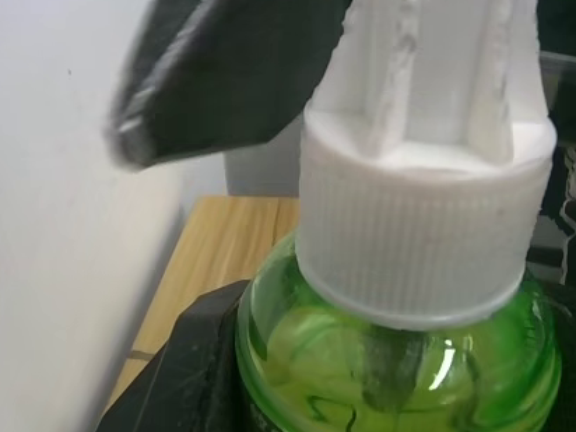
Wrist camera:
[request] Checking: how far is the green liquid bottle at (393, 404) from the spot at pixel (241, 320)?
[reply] roughly 2.2 centimetres
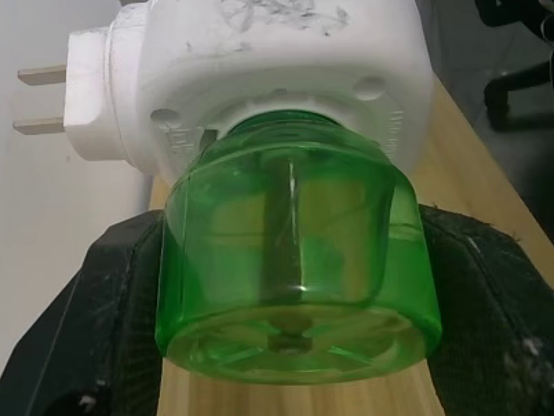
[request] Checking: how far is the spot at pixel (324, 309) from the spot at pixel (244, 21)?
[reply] roughly 4.6 centimetres
